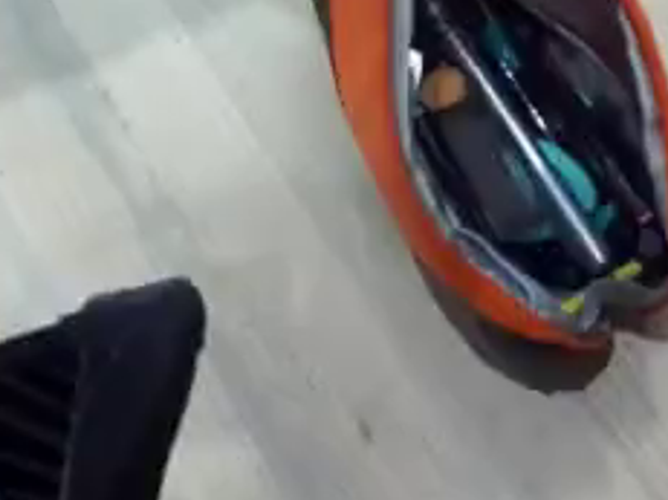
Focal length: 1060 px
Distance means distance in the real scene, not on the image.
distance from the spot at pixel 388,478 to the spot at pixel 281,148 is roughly 15.4 centimeters
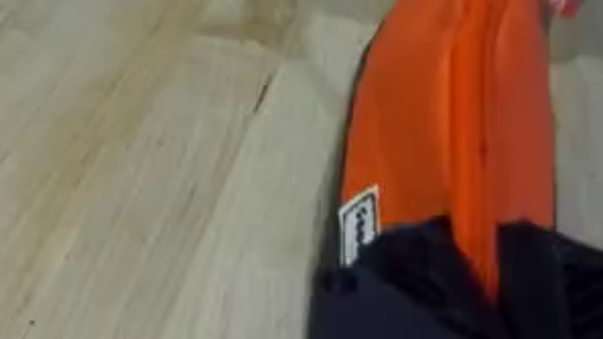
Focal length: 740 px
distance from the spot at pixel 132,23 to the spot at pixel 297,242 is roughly 15.7 centimeters
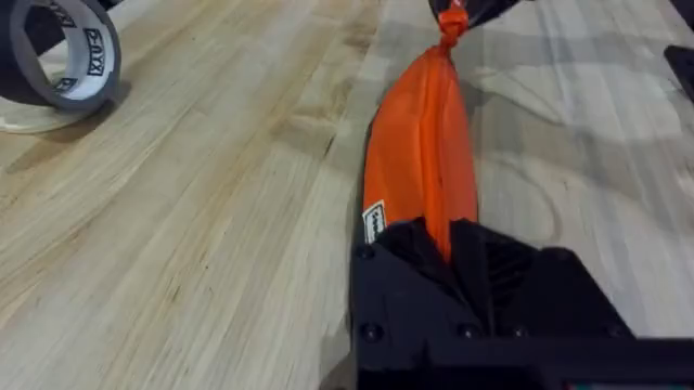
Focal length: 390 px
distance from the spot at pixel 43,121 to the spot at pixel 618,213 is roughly 48.7 centimeters
